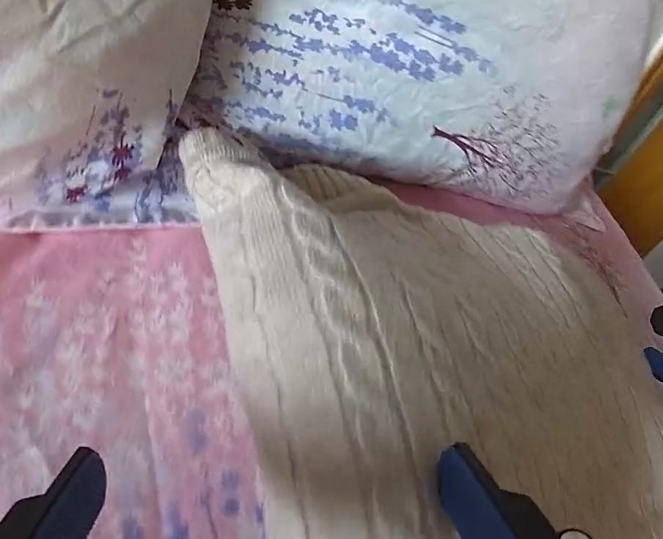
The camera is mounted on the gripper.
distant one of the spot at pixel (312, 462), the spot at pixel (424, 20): the spot at pixel (424, 20)
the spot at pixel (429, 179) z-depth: 298 millimeters
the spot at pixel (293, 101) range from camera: 223 millimeters
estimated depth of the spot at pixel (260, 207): 166 millimeters
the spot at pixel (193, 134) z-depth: 199 millimeters
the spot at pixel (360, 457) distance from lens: 111 millimeters
